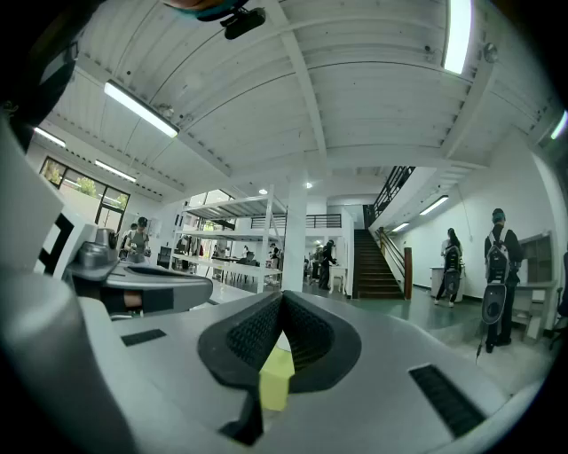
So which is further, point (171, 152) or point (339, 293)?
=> Point (339, 293)
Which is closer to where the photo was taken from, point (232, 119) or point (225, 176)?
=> Point (232, 119)
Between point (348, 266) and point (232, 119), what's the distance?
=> 3.82 m
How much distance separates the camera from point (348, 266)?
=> 3.16 m
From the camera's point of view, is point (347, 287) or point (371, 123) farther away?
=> Point (347, 287)
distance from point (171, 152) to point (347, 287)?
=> 4.99 m
